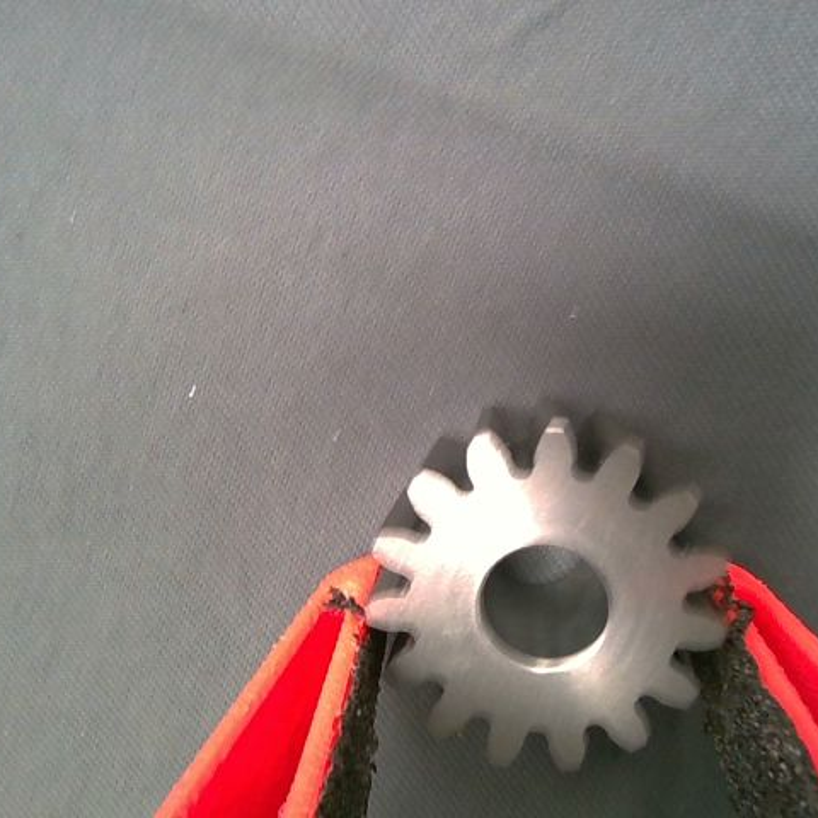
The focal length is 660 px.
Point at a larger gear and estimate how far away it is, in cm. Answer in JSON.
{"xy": [554, 503], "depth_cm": 7.4}
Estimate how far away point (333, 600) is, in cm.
7.8
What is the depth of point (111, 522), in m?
0.106
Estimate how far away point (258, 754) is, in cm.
6.3
